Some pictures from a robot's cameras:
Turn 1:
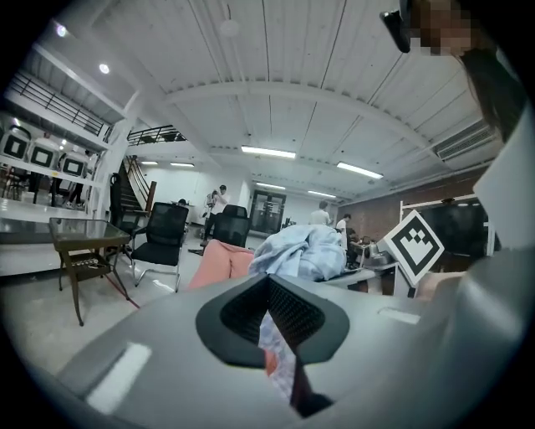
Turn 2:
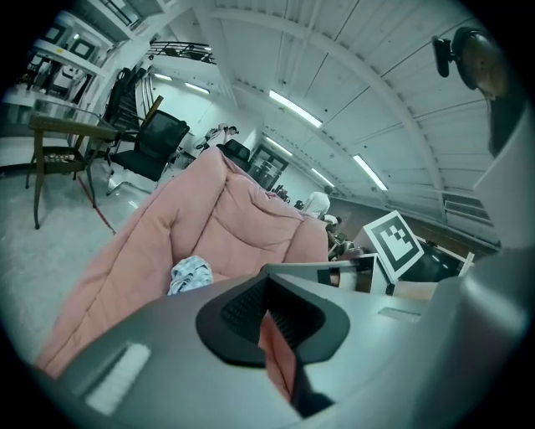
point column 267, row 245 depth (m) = 0.50
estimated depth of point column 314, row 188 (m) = 4.75
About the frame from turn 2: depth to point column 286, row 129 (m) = 3.76
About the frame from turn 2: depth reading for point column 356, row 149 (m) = 2.58
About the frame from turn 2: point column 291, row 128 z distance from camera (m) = 3.56
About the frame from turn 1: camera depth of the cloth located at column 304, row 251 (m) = 0.15
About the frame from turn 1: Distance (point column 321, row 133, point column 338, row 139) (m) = 0.41
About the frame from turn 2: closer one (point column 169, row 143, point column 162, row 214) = point column 162, row 214
